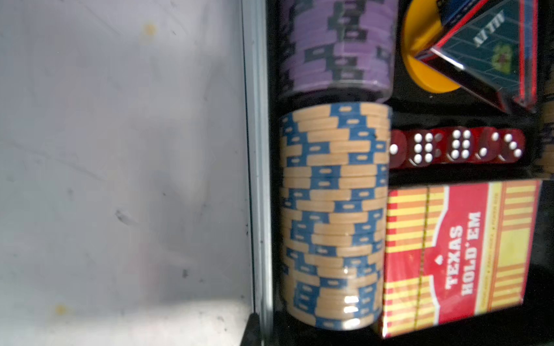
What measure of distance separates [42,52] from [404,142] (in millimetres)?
146

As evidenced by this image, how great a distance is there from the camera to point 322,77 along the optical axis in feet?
0.235

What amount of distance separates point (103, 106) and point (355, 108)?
9.2cm

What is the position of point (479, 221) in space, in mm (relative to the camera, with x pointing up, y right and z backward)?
(-21, 94, -104)

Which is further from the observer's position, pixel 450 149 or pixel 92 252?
pixel 450 149

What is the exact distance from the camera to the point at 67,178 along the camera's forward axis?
0.081 metres

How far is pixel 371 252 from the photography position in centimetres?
7.5

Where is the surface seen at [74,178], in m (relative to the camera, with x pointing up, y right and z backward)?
(-0.002, -0.079, -0.082)

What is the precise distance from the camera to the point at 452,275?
0.102m

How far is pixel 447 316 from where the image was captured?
103 mm

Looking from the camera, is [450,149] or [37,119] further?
[450,149]

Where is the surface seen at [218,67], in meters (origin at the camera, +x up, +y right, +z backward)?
(0.041, -0.025, -0.092)

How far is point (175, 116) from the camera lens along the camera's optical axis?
89mm

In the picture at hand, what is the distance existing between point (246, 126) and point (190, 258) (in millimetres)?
61

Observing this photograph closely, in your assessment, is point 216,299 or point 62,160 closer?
point 62,160

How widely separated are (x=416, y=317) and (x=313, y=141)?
0.093 metres

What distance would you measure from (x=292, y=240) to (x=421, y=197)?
0.201 ft

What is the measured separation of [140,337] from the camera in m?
0.093

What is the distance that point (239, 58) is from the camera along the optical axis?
0.094 meters

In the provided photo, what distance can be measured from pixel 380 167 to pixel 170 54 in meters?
0.089

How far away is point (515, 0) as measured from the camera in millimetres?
89
